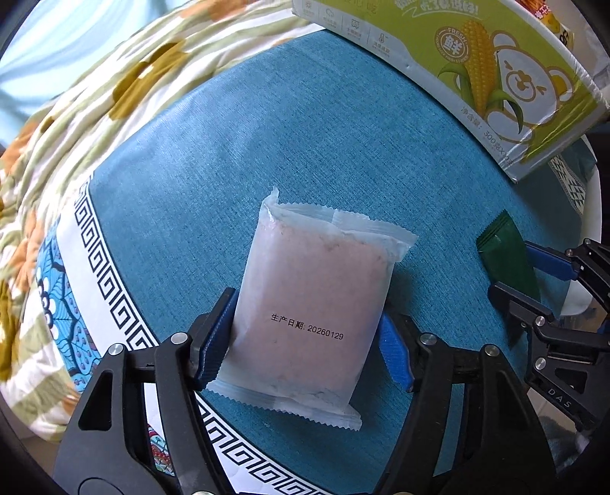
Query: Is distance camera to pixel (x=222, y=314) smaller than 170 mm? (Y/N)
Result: Y
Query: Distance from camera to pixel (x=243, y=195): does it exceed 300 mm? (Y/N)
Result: N
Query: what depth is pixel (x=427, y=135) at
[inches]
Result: 5.7 in
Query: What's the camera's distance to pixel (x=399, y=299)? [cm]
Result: 11.9 cm
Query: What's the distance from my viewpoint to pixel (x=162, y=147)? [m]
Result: 0.145 m
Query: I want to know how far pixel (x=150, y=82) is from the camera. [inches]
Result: 14.6 in
